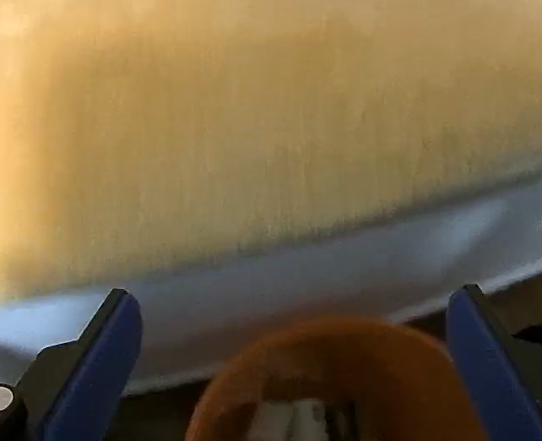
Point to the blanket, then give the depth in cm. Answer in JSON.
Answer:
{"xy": [167, 57], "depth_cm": 17.9}

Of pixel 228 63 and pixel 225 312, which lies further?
pixel 225 312

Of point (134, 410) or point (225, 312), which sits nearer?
point (225, 312)

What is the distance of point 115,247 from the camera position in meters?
0.183

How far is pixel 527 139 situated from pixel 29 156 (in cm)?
20.3

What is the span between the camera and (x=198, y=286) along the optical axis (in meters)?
0.307

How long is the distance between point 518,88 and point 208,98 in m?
0.130

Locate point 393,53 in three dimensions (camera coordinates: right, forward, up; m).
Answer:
(0.047, 0.189, 0.064)

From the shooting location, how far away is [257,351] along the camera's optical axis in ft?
1.233

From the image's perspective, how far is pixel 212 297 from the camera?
1.097ft

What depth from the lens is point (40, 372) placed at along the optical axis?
86 mm

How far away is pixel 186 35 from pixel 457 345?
143 millimetres

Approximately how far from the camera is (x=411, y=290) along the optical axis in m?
0.484

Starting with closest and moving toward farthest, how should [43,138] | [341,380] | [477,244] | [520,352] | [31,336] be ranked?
[520,352]
[43,138]
[31,336]
[477,244]
[341,380]

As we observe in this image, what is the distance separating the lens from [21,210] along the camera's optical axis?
0.167 meters

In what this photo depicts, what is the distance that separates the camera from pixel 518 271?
59.3 centimetres

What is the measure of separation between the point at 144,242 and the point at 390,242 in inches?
7.80

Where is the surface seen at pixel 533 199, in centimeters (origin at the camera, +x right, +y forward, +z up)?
(20.2, 36.5, 1.2)
